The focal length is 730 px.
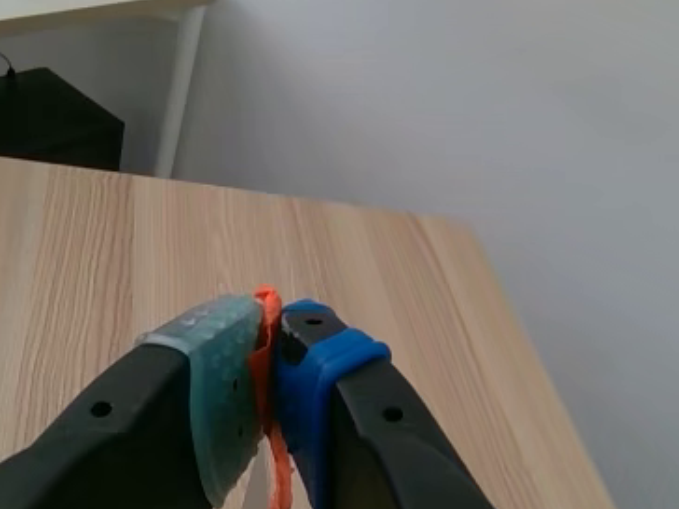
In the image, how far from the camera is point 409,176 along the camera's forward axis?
113.6cm

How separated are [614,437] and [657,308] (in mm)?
236

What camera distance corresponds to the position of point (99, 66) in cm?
137.7

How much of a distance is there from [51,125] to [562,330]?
2.903 feet

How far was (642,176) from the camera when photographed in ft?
3.080

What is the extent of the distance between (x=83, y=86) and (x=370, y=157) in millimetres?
613

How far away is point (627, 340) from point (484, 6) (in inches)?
19.68

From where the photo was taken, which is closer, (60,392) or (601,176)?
(60,392)

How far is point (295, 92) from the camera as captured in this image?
1203 mm

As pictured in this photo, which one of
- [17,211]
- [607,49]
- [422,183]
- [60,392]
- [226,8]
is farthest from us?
[226,8]

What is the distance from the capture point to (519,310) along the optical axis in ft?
3.657

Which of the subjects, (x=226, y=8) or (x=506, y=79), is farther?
(x=226, y=8)

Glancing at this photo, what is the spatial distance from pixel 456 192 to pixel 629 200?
0.251m

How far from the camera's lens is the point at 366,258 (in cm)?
76.8

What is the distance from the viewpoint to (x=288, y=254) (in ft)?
2.408

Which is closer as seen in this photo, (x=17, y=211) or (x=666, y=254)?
(x=17, y=211)

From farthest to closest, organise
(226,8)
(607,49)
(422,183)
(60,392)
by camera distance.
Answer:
(226,8) > (422,183) > (607,49) > (60,392)

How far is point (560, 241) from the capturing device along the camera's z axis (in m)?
1.035

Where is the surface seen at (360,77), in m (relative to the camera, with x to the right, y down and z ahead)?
(0.032, -0.265, 1.121)

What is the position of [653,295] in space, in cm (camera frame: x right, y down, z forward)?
(42.6, 5.6, 98.5)

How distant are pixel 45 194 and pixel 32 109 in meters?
0.624

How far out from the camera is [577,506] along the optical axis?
23.23 inches

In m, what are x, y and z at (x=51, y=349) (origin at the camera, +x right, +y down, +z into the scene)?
(-0.223, 0.074, 0.559)
